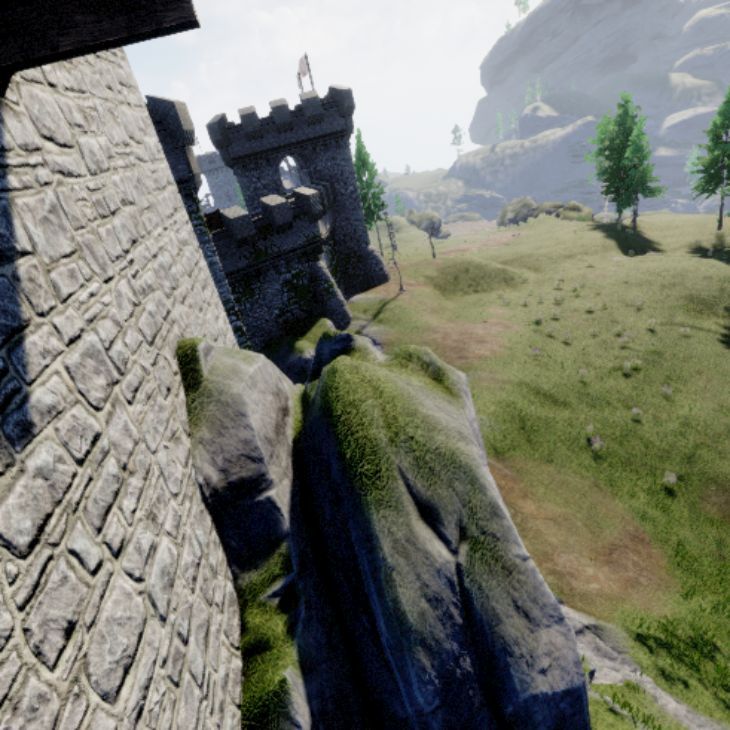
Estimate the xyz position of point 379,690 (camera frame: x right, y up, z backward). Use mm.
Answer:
(200, -4370, -5983)

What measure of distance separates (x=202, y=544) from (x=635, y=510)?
793 inches

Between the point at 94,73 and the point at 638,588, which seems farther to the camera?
the point at 638,588

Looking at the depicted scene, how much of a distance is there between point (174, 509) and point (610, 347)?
31818 mm

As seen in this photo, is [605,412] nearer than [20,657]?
No

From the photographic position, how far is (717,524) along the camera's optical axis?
20252 millimetres

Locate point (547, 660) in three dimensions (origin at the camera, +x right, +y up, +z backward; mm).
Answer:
(2572, -4170, -6316)

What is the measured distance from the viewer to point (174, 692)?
3840 mm

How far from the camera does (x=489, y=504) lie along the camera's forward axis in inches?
278

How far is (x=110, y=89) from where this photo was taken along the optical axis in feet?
25.6

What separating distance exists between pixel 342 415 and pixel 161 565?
324 centimetres

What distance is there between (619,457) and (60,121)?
918 inches

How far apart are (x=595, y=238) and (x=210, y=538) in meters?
53.0

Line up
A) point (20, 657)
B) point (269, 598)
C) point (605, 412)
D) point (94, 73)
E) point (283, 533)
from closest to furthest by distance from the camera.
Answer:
1. point (20, 657)
2. point (269, 598)
3. point (283, 533)
4. point (94, 73)
5. point (605, 412)

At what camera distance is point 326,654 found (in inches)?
240

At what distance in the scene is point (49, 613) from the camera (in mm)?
2771

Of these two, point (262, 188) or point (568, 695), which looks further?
point (262, 188)

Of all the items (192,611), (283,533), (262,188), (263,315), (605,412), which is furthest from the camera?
(262,188)

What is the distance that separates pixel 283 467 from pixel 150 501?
9.73ft

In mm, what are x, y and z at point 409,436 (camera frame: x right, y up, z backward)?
(657, -1074, -6924)

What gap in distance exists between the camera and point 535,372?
2718 cm

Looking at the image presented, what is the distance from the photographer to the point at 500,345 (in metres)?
29.8

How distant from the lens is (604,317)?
3454cm
